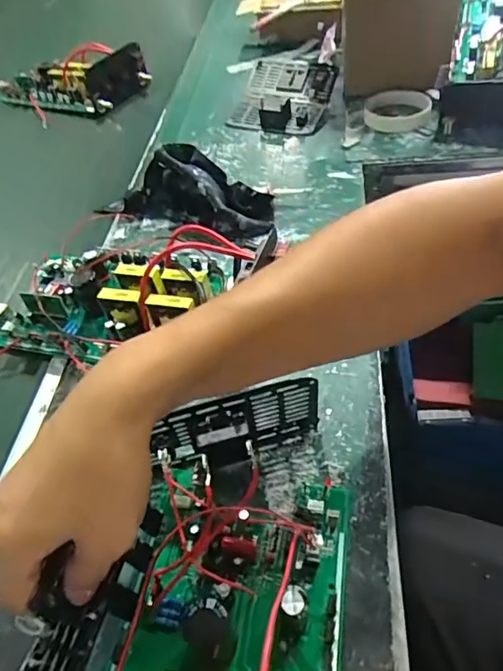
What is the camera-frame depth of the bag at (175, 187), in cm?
56.9
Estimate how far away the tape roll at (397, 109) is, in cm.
67.5
